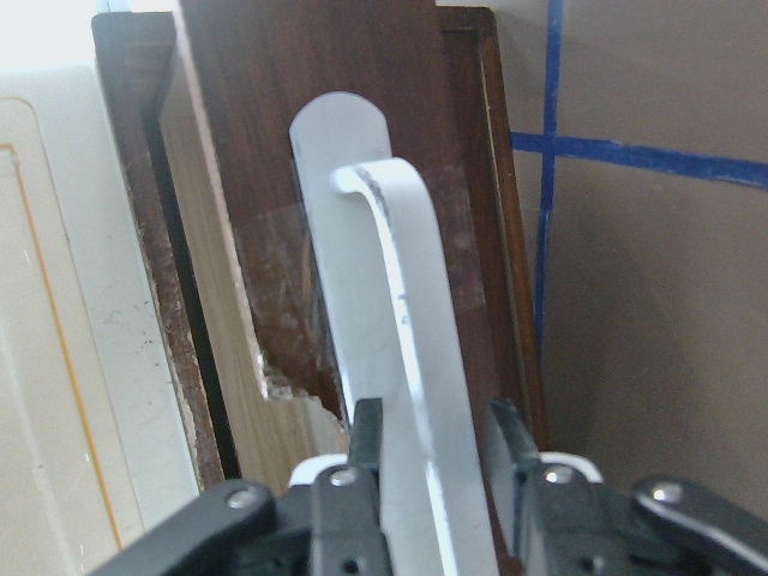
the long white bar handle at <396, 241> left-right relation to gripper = Left
